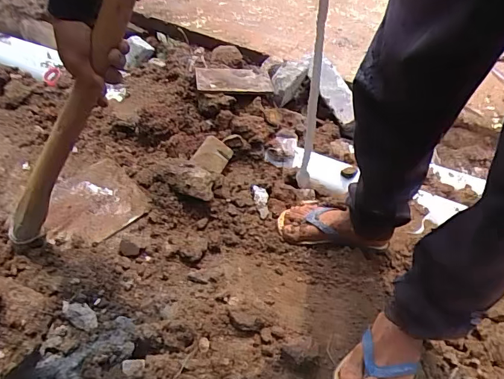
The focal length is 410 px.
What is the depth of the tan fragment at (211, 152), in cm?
103.4
